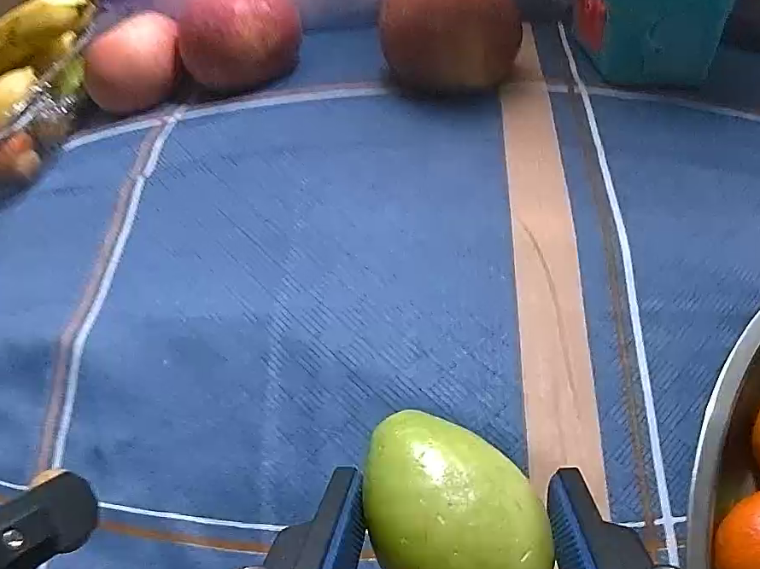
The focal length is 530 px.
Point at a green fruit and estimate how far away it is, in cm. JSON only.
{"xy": [456, 521], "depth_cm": 10.0}
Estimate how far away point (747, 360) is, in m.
0.149
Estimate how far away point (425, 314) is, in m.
0.192
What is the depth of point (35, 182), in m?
0.251
